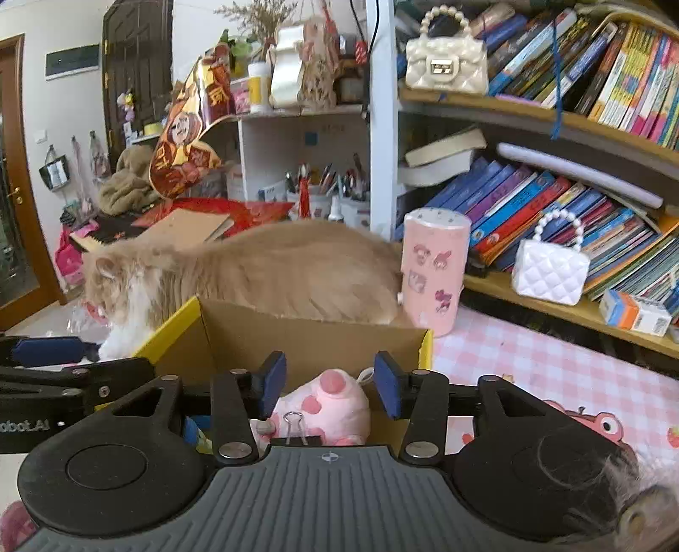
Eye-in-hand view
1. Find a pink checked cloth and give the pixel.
column 531, row 361
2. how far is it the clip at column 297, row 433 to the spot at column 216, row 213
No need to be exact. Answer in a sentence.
They're about 61cm apart.
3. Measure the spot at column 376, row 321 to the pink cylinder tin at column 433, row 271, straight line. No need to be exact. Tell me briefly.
10cm or so.
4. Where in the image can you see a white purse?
column 550, row 271
